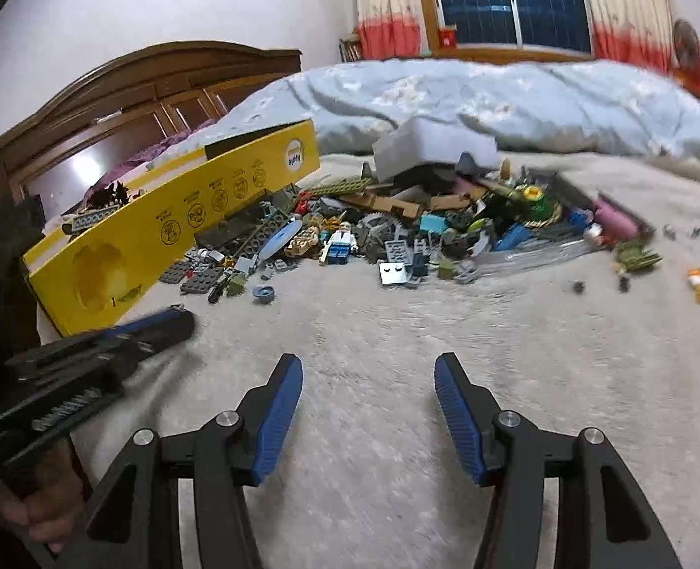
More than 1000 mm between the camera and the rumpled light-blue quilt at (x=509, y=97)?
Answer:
No.
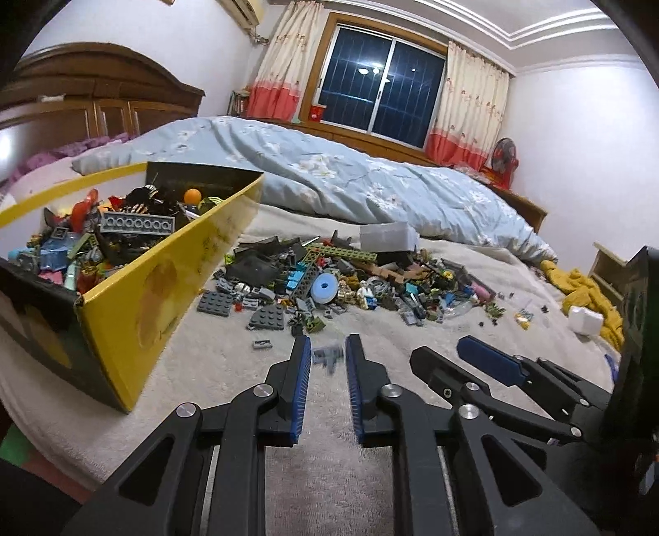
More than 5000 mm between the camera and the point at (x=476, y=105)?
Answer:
No.
